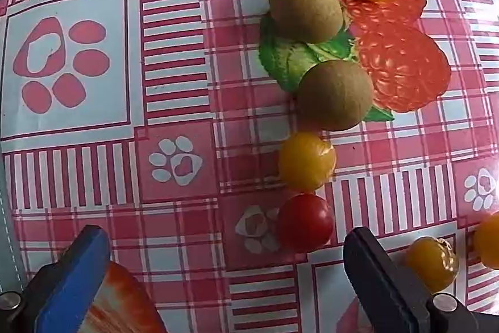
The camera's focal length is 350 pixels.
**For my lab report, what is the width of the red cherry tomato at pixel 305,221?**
2.0 centimetres

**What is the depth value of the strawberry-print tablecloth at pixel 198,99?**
13.2 centimetres

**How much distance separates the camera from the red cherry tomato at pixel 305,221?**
10.9 centimetres

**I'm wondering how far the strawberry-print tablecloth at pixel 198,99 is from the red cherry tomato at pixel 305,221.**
6.0 centimetres

